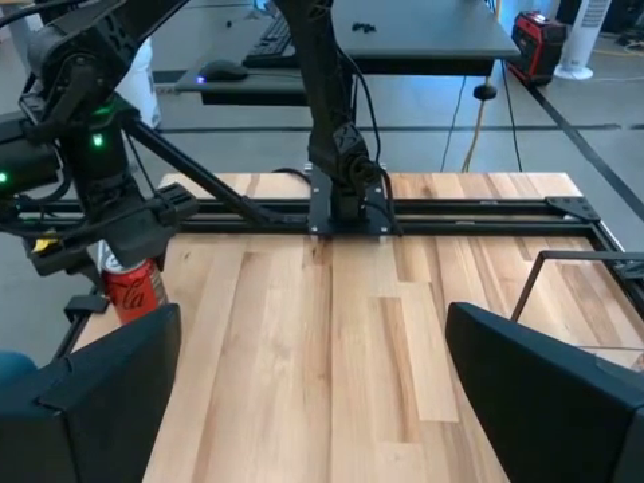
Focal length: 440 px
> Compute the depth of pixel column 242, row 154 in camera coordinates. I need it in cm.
It's 260.8 cm away.
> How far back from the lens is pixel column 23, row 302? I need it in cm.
Somewhere near 162.2 cm.
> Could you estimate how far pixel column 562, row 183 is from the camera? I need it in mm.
814 mm.
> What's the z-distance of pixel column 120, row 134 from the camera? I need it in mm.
Close to 390 mm.
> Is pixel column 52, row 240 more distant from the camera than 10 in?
yes
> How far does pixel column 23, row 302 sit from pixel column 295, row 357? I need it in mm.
roughly 1605 mm
